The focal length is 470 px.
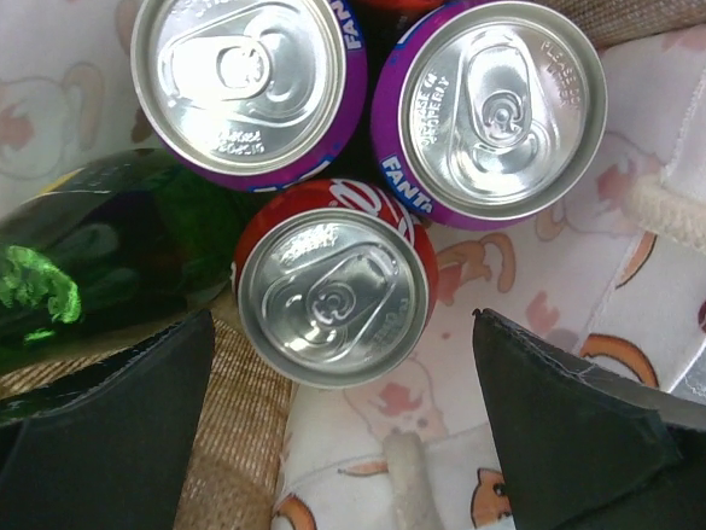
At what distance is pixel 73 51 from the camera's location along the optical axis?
138 millimetres

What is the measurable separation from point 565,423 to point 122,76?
172mm

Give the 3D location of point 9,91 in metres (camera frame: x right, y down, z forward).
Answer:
(-0.092, -0.047, 0.125)

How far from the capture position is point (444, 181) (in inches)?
4.94

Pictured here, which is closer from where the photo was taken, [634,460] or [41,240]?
[634,460]

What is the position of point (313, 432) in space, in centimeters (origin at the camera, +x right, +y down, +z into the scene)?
(-1.4, 5.8, 16.1)

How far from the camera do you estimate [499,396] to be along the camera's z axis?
0.407 feet

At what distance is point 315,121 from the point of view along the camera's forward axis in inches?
4.81

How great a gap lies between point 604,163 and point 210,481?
15.4 centimetres

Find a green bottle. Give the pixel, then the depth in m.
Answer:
[82, 271], 0.113 m

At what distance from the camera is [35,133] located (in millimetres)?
139

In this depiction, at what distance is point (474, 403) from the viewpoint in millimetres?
136

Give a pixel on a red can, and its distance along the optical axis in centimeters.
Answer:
(333, 298), 13.0 centimeters

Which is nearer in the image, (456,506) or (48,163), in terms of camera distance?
(456,506)

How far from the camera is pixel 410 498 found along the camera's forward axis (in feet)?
0.379

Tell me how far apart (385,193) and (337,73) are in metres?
0.036

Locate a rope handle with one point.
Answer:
(414, 512)

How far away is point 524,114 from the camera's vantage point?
0.392 feet

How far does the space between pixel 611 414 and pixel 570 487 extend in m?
0.021

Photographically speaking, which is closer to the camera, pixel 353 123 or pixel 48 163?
pixel 353 123
